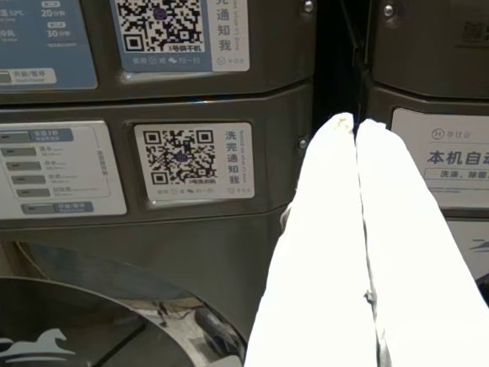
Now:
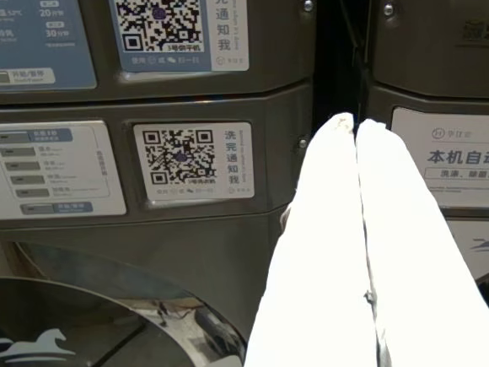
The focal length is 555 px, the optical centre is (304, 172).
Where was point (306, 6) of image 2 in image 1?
[306, 7]
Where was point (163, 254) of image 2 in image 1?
[164, 254]
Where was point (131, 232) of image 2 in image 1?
[131, 232]
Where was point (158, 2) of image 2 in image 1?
[159, 3]
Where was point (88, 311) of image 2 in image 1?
[89, 311]
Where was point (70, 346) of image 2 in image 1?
[70, 346]
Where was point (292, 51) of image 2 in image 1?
[292, 52]
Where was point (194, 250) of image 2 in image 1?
[194, 250]
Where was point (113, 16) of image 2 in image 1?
[114, 16]
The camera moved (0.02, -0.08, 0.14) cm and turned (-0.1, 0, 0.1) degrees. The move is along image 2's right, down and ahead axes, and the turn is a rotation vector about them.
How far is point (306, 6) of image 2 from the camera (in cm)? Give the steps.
Same point in image 1: (306, 7)
Lens distortion: small
Corrected for the turn = (306, 7) rotated by (0.1, 0, -0.1) degrees = (306, 6)
Parallax in x = 306 − 306 = 0 px, too small to triangulate
Depth ≈ 43.2 cm
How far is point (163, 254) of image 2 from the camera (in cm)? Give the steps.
Same point in image 1: (164, 254)
Lens distortion: small
Corrected for the turn = (164, 254) rotated by (0.1, 0, -0.1) degrees = (164, 253)
Parallax in x = 164 − 163 = 1 px, too small to triangulate
Depth ≈ 55.7 cm
